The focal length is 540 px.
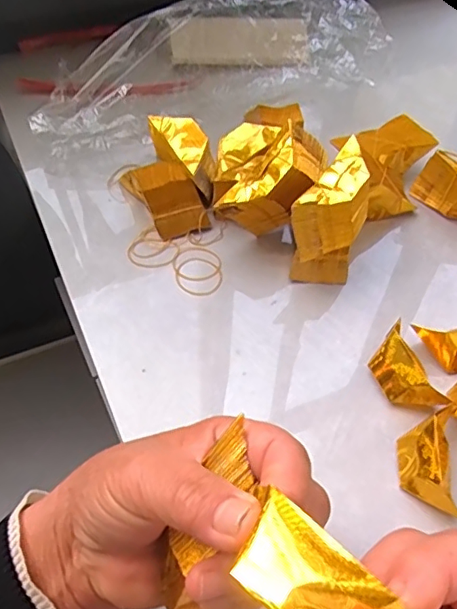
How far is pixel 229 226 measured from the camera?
47.1cm

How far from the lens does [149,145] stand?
20.80 inches

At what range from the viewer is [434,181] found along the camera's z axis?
1.547ft

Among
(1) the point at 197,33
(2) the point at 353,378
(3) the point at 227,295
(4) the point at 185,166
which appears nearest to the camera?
(2) the point at 353,378

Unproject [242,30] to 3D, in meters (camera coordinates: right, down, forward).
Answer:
(0.015, -0.299, 0.590)

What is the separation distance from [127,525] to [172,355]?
0.19m

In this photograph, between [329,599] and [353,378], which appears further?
[353,378]

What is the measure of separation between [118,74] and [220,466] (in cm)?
45.7

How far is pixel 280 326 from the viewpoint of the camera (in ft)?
1.33

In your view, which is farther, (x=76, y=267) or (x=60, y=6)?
(x=60, y=6)

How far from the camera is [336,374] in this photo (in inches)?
15.00

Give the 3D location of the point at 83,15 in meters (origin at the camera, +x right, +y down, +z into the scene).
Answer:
(-0.169, -0.338, 0.637)

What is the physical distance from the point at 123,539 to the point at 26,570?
59mm

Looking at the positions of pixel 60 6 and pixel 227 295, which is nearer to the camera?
pixel 227 295

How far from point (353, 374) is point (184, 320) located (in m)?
0.13

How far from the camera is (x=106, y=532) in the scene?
212 millimetres

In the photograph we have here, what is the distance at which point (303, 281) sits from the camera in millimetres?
431

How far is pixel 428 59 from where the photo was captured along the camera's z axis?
65.4 centimetres

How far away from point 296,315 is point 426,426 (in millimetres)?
127

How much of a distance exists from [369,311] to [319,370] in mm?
70

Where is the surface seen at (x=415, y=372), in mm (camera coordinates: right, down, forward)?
(124, 45, 354)

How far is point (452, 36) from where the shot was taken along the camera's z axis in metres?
0.69

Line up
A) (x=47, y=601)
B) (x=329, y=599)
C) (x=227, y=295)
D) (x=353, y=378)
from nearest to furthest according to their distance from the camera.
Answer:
(x=329, y=599), (x=47, y=601), (x=353, y=378), (x=227, y=295)
